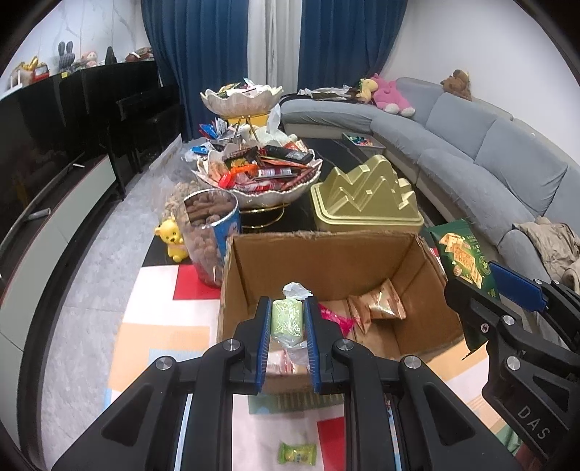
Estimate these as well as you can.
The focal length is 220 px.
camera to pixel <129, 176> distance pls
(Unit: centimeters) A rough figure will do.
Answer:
153
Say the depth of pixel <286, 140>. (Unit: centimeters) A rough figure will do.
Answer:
68
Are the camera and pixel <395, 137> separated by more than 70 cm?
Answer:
Yes
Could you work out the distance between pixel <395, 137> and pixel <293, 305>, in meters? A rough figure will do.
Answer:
1.58
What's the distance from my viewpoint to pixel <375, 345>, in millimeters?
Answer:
290
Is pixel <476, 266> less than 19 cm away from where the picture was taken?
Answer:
Yes
